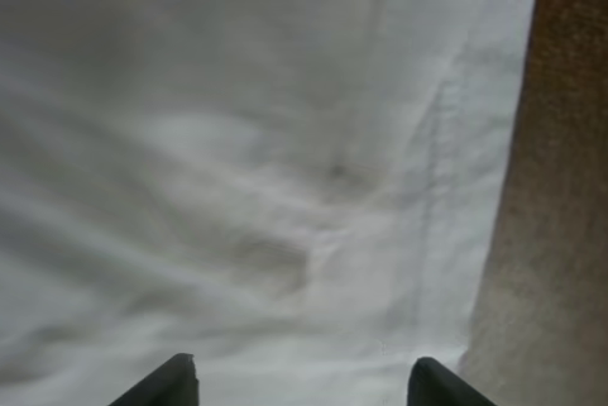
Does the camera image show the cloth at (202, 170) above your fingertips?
Yes.
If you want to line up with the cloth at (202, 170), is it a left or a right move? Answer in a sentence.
Relative to the gripper, the cloth at (202, 170) is on the left.
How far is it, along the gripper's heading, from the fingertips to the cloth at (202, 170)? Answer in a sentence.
The approach-axis offset between the TCP and the cloth at (202, 170) is 48 mm.
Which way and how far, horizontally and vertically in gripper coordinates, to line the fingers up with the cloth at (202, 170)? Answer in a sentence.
To center the cloth at (202, 170) on the tool axis, the gripper moves 30 mm to the left and 35 mm up.
